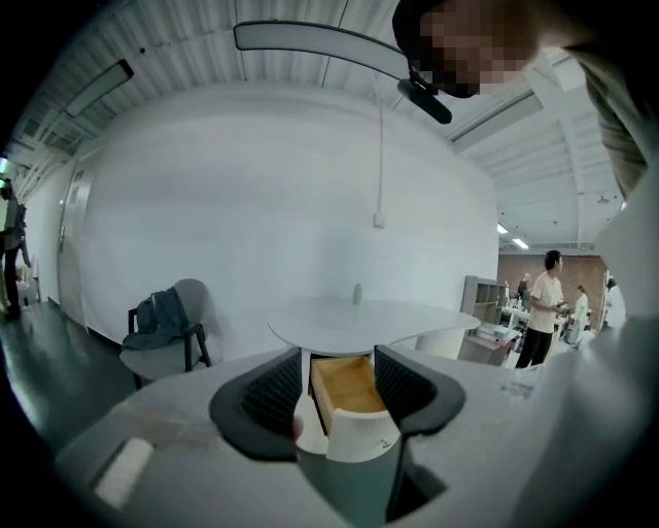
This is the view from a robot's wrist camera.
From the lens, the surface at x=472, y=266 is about 135.6cm away.
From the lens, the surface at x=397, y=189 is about 108.2cm away.
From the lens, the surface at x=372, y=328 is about 58.3cm away.
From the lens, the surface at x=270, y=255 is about 90.2cm away.
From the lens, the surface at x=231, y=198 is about 82.1cm away.
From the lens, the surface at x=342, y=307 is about 84.7cm away.
